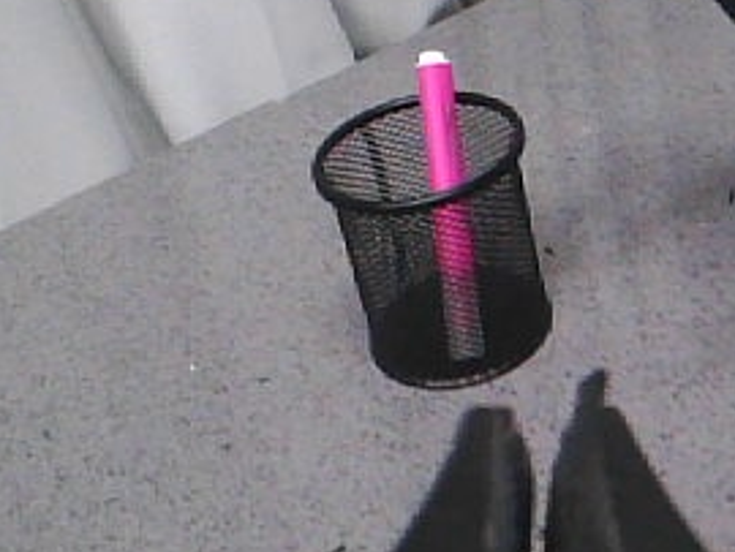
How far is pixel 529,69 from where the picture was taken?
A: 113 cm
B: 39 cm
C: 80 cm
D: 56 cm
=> C
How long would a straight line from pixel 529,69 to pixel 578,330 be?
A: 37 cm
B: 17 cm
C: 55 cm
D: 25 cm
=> D
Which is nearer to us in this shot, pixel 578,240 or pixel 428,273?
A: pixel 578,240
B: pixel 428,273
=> B
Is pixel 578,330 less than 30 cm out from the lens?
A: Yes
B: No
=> B
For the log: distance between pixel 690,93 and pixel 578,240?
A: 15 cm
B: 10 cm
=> A
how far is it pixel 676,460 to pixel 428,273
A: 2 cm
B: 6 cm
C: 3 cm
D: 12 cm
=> D
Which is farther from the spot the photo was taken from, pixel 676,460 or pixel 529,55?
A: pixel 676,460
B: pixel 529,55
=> B
